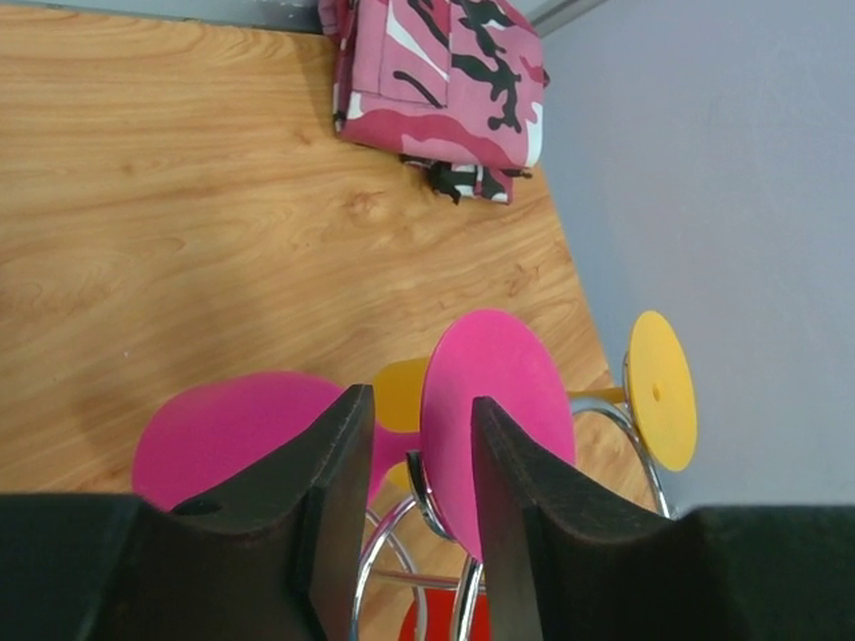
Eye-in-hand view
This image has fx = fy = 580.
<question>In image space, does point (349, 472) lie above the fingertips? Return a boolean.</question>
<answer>false</answer>
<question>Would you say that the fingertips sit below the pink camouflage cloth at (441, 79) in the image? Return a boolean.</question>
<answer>true</answer>
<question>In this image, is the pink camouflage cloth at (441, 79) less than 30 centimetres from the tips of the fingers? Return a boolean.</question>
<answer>false</answer>
